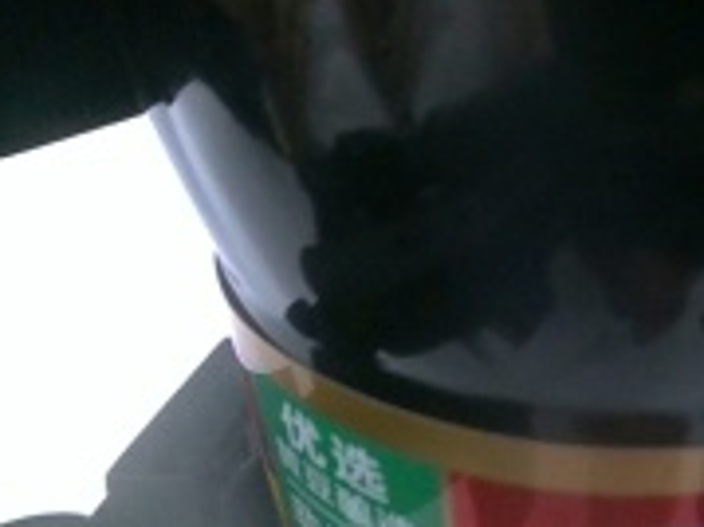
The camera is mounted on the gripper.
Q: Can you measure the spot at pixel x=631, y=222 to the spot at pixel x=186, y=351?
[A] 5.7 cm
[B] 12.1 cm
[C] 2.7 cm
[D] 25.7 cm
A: [D] 25.7 cm
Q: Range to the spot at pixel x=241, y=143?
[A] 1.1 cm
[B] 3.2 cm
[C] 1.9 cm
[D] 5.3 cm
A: [D] 5.3 cm
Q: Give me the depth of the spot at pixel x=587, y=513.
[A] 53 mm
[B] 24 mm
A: [A] 53 mm
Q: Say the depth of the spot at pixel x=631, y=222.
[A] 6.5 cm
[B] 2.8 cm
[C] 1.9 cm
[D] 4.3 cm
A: [D] 4.3 cm
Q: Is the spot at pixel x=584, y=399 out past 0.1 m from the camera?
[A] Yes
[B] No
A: [B] No
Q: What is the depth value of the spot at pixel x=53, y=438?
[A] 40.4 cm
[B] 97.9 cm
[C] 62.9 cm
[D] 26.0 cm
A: [D] 26.0 cm
